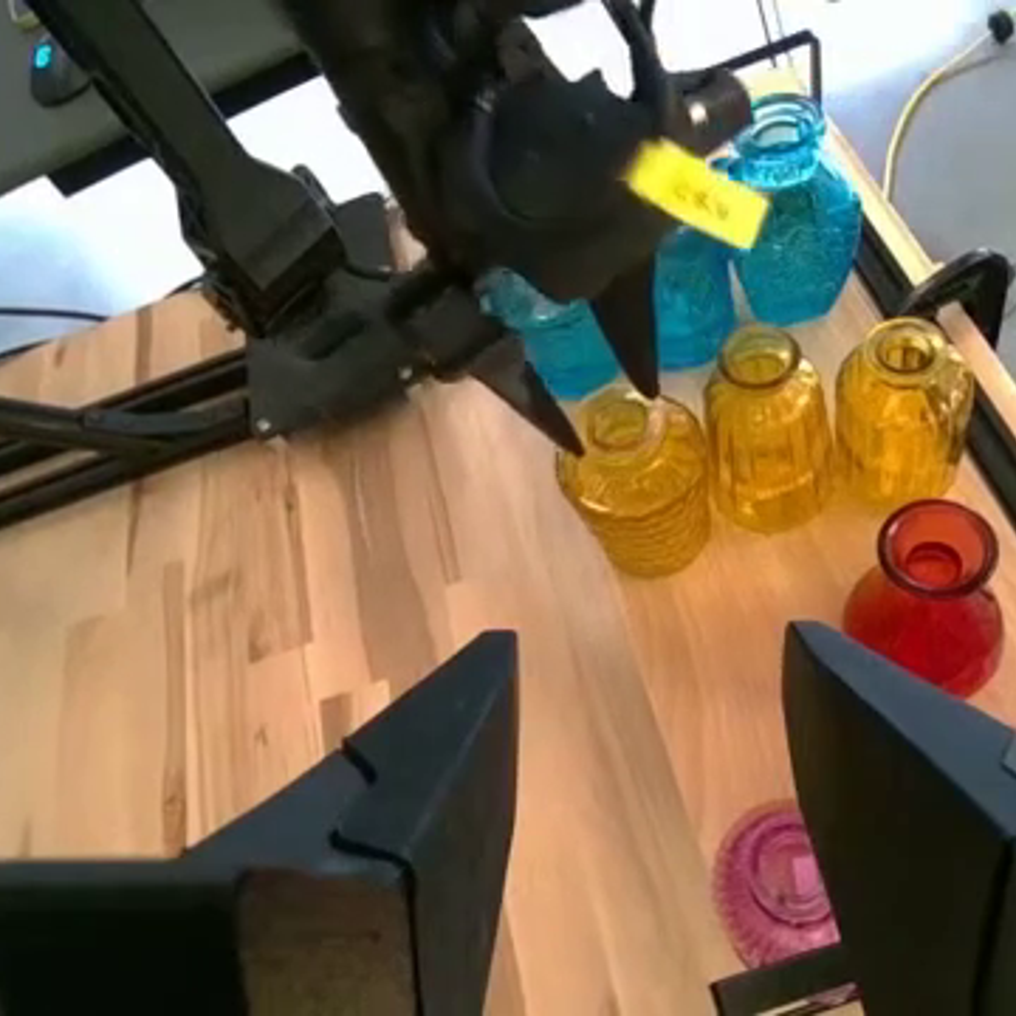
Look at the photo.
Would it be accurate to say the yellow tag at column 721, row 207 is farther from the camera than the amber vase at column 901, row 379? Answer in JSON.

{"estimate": "no"}

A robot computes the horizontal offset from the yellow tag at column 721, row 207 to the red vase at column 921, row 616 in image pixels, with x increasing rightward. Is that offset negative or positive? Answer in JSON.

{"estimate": "positive"}

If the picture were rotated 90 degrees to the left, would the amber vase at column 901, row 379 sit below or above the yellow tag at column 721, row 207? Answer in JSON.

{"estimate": "above"}

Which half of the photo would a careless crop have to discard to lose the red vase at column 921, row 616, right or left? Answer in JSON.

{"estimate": "right"}

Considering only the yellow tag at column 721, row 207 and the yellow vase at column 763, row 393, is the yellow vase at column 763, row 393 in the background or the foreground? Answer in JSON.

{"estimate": "the background"}

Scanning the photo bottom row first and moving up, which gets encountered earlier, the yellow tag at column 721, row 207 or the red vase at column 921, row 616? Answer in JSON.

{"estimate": "the red vase"}

